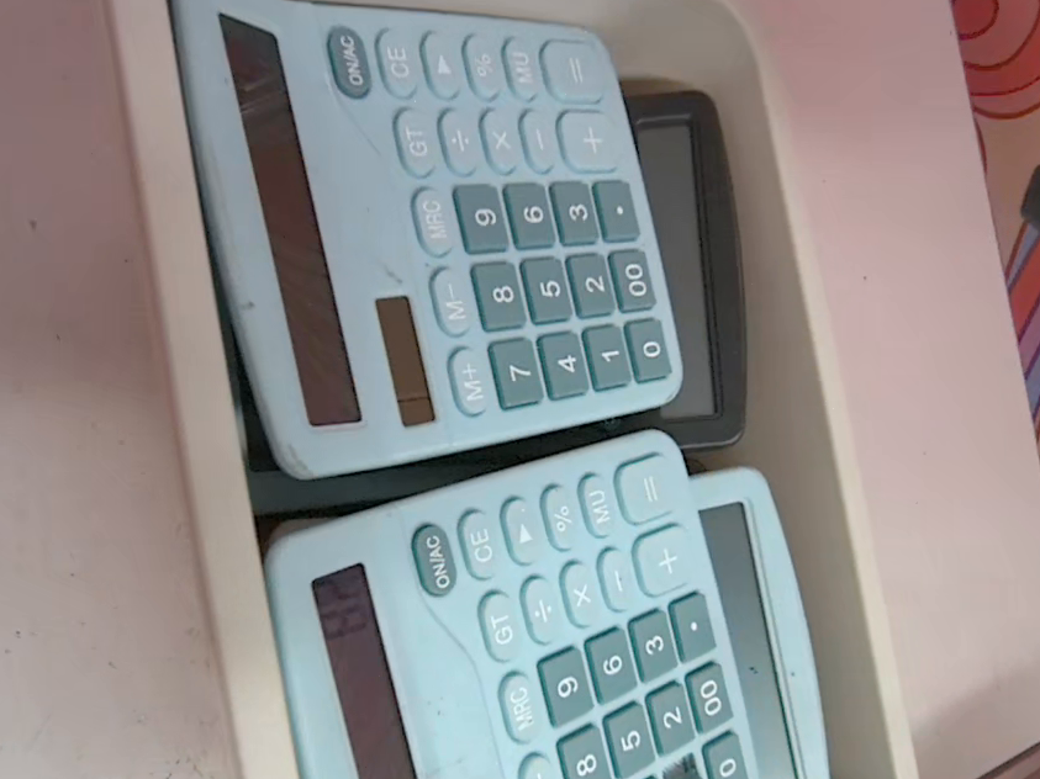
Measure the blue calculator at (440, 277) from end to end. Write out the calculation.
Physical size ≈ 11.7 cm
Edge pixels: (384, 9), (477, 447)
Size in the image = √((477 - 384)² + (447 - 9)²) = 448 px
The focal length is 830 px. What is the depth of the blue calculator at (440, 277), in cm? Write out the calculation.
Depth = focal length × physical size / size in the image = 830 × 11.7 / 448 = 21.7 cm
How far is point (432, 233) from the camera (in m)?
0.227
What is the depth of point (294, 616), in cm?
18.7
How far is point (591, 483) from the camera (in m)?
0.244
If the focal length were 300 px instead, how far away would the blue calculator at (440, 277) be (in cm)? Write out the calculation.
Depth = focal length × physical size / size in the image = 300 × 11.7 / 448 = 7.8 cm
